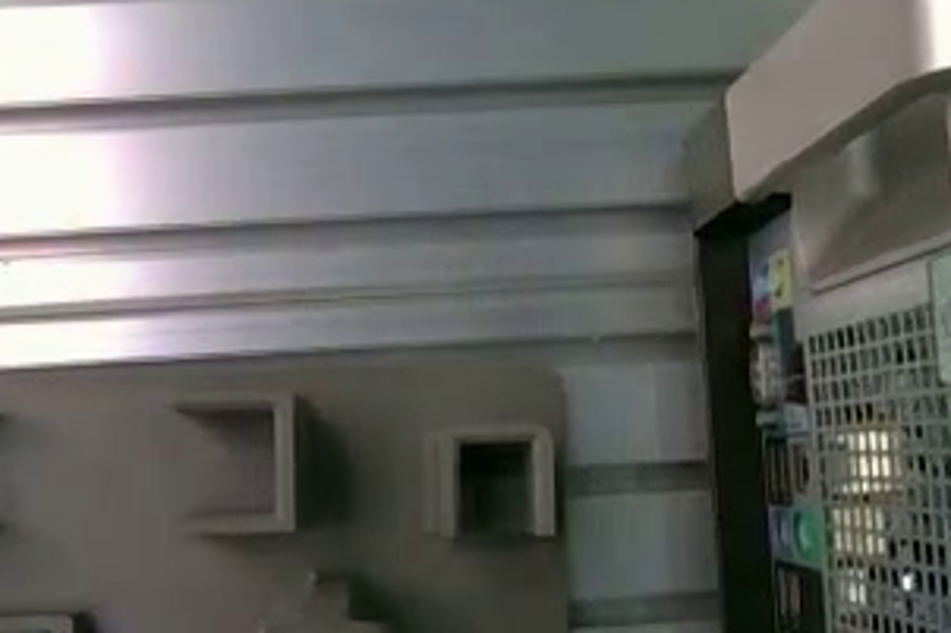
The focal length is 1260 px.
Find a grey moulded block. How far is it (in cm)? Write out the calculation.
Pixel: (492, 477)
Edge pixels: (426, 483), (555, 483)
Size in pixels = 555 − 426 = 129 px
Actual size ≈ 3.4 cm
Distance from the camera = focal length × actual size ÷ size in pixels = 1260 × 3.4 ÷ 129 = 33.2 cm
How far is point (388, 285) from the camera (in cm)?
38.1
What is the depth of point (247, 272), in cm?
38.0
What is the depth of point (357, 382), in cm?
37.5
